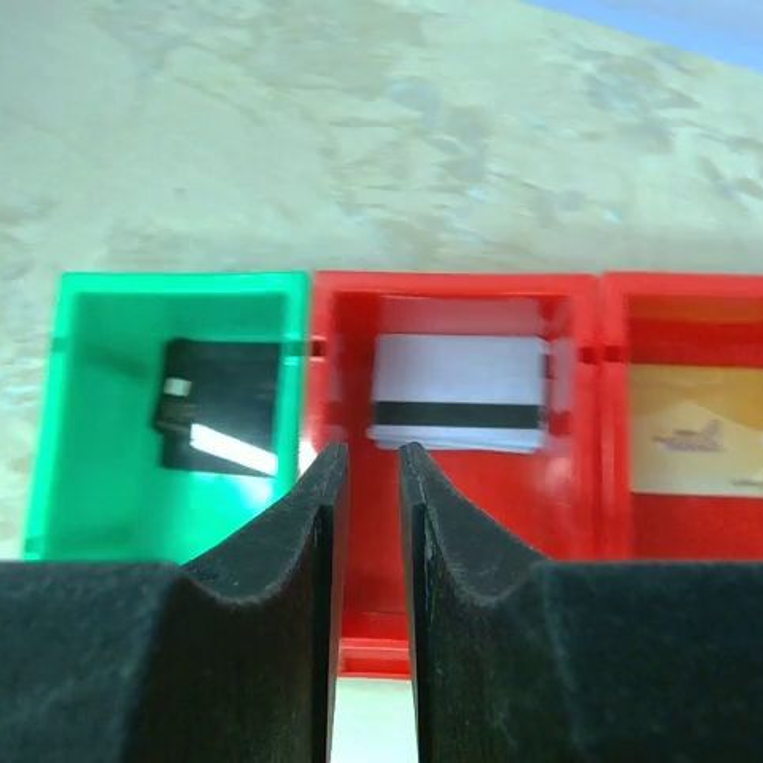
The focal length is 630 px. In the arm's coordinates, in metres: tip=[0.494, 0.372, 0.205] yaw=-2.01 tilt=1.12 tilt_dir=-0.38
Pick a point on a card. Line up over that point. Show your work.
Card: pixel (711, 429)
Going straight down, the gripper lands at: (423, 495)
Gap right in the picture ~ 0.144 m
Gap up in the picture ~ 0.030 m
Picture right, in the arm's axes = (cos(yaw), sin(yaw)) = (cos(-2.01), sin(-2.01)) = (-0.425, -0.905)
Picture up, in the arm's axes = (-sin(yaw), cos(yaw)) = (0.905, -0.425)
Move = gap right * picture right + gap up * picture up = 0.144 * (-0.425, -0.905) + 0.030 * (0.905, -0.425) = (-0.034, -0.143) m
Target = tip + move = (0.494, 0.372) + (-0.034, -0.143) = (0.460, 0.229) m
Distance to move = sqrt((-0.034)**2 + (-0.143)**2) = 0.147 m
Lined up before the move (within 0.02 m)? 0.147 >= 0.02, so no
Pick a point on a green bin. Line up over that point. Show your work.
Green bin: pixel (107, 501)
Going straight down, the gripper lands at: (423, 495)
Gap right in the picture ~ -0.153 m
Gap up in the picture ~ -0.003 m
Picture right, in the arm's axes = (cos(yaw), sin(yaw)) = (cos(-2.01), sin(-2.01)) = (-0.425, -0.905)
Picture up, in the arm's axes = (-sin(yaw), cos(yaw)) = (0.905, -0.425)
Move = gap right * picture right + gap up * picture up = -0.153 * (-0.425, -0.905) + (-0.003) * (0.905, -0.425) = (0.062, 0.140) m
Target = tip + move = (0.494, 0.372) + (0.062, 0.140) = (0.556, 0.512) m
Distance to move = sqrt(0.062**2 + 0.140**2) = 0.153 m
Lined up before the move (within 0.02 m)? 0.153 >= 0.02, so no
